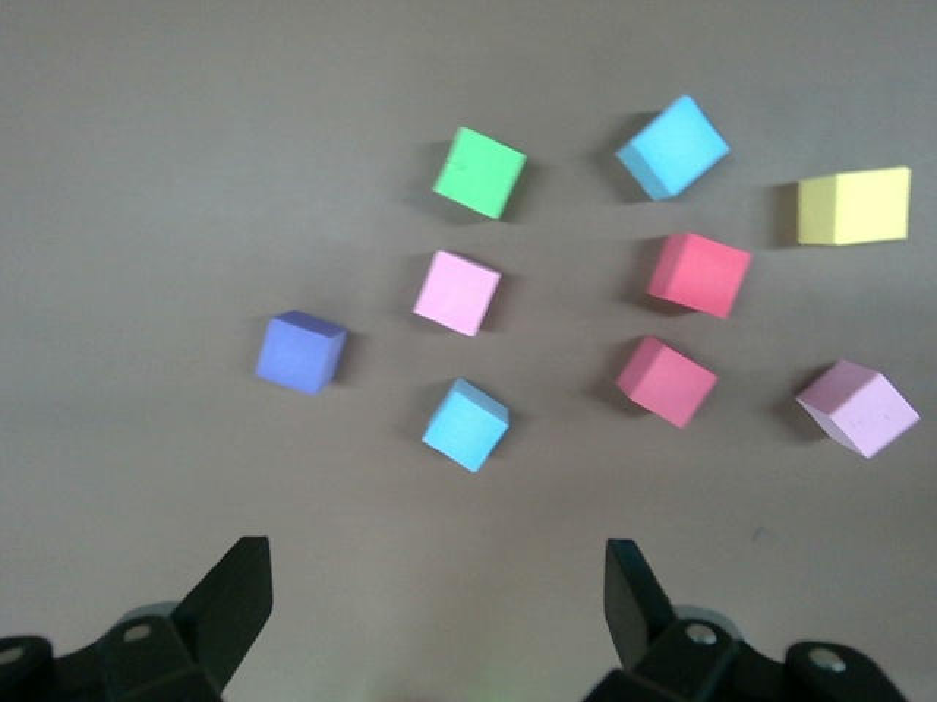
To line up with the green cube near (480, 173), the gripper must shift right.
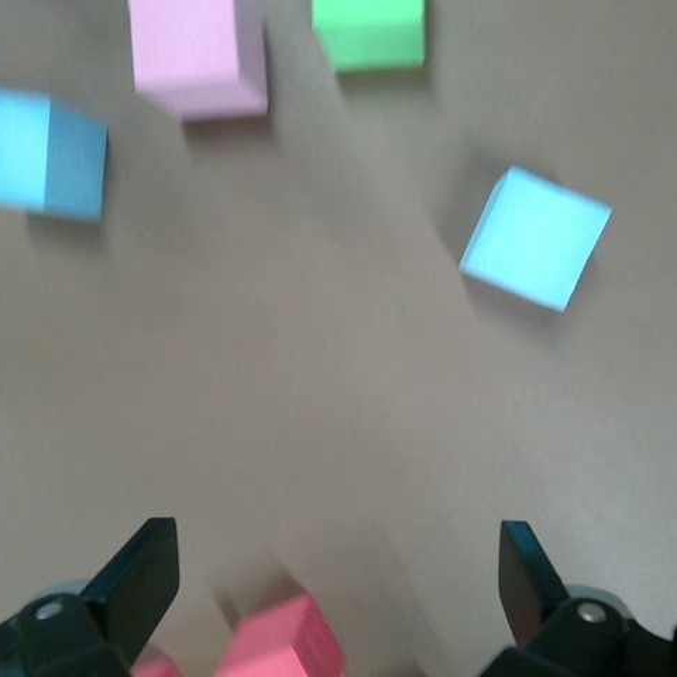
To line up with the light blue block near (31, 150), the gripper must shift left.
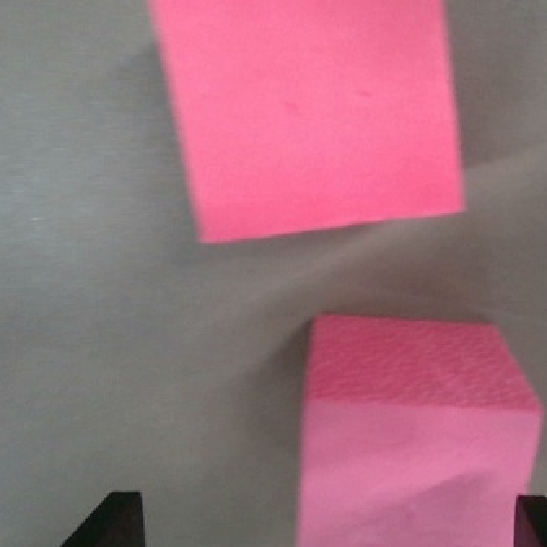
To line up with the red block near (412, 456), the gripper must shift right.
